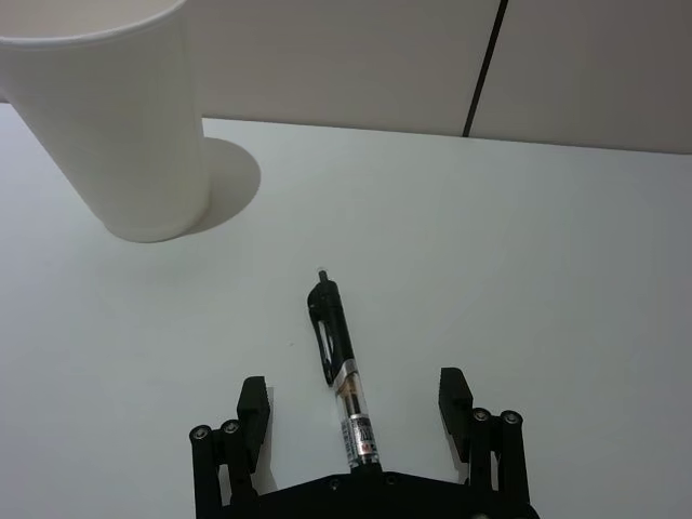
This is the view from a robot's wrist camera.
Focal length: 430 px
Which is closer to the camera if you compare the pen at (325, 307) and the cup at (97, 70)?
the cup
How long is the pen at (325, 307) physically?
8.5 centimeters
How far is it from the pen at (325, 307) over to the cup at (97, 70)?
13.3 centimeters
